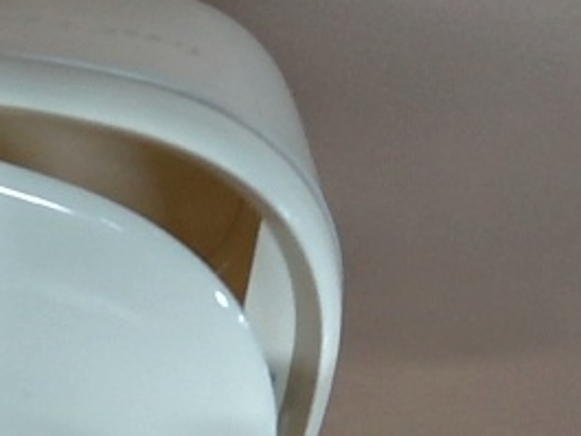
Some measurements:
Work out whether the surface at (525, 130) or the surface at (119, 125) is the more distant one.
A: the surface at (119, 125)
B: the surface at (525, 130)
B
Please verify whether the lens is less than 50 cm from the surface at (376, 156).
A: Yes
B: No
A
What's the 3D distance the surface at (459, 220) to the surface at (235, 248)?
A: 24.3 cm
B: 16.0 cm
B
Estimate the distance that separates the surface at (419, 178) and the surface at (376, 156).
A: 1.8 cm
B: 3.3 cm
A
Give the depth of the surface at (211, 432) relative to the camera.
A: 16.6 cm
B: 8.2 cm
A
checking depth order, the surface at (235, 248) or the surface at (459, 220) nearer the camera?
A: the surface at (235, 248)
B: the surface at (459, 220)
A
